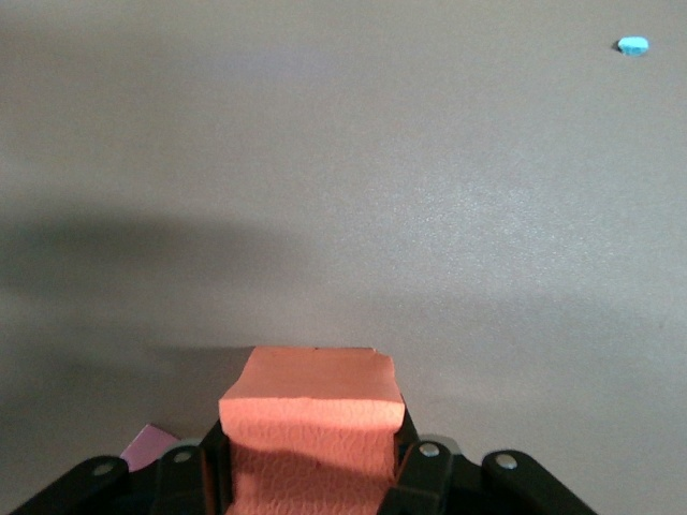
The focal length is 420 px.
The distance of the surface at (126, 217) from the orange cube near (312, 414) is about 11.9 cm.
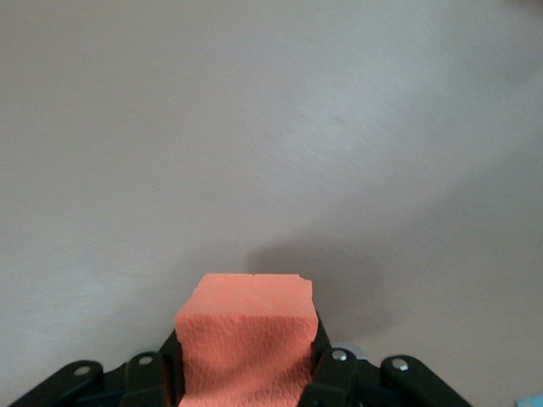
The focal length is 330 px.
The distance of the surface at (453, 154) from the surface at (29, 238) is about 28.9 cm.
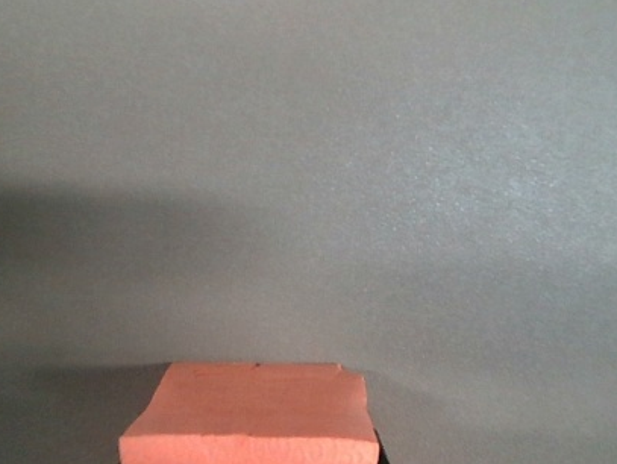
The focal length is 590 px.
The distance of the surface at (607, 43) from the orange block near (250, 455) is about 16.4 cm.
